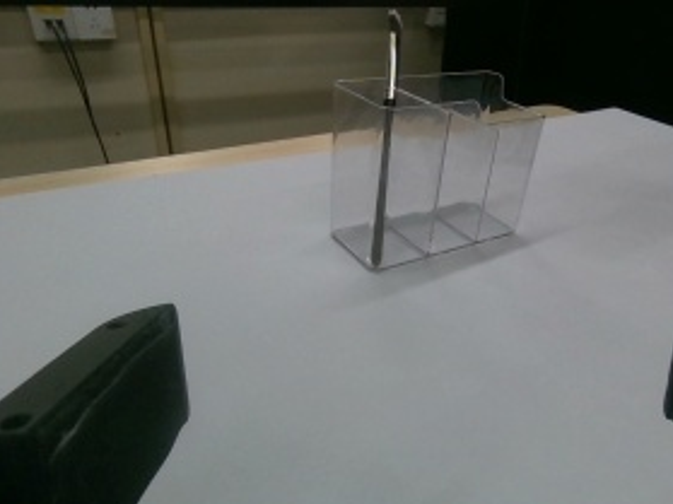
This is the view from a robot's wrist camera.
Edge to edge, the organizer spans 5 inches.
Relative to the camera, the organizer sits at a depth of 12 inches.
